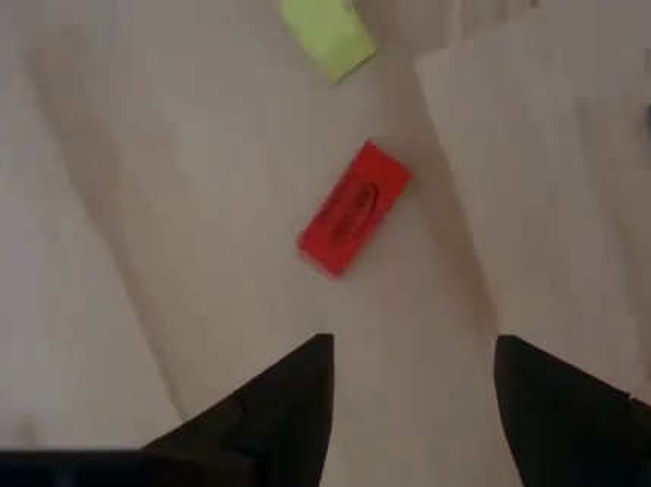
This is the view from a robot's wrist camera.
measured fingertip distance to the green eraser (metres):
0.122
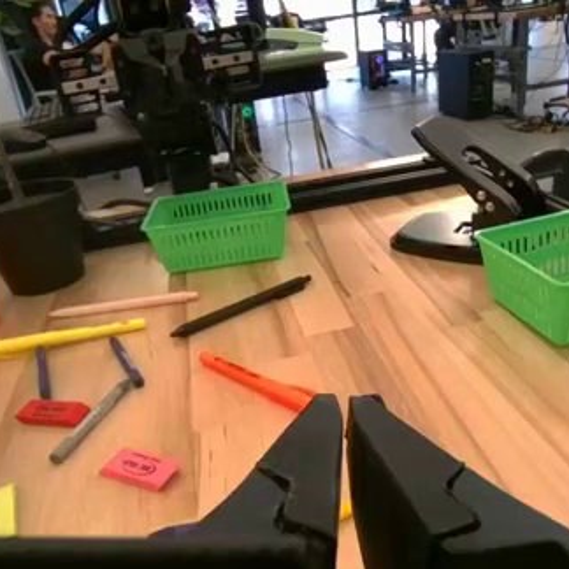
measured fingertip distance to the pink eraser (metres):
0.259
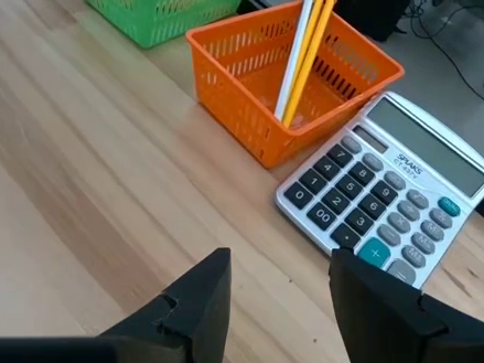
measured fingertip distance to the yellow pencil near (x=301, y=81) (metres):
0.219
